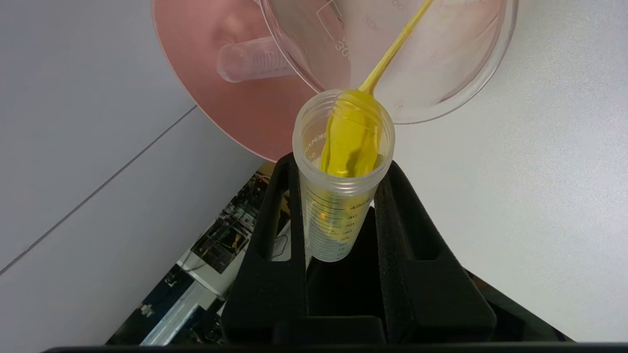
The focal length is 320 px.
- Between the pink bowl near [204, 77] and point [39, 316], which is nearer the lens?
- the pink bowl near [204, 77]
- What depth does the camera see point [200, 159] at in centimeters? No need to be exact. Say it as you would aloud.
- fifty-one centimetres
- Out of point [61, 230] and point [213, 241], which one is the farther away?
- point [213, 241]
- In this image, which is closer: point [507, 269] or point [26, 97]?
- point [26, 97]
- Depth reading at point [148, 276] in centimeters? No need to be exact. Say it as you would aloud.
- fifty-eight centimetres
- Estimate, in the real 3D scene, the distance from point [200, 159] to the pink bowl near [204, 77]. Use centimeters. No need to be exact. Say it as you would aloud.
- twenty-seven centimetres
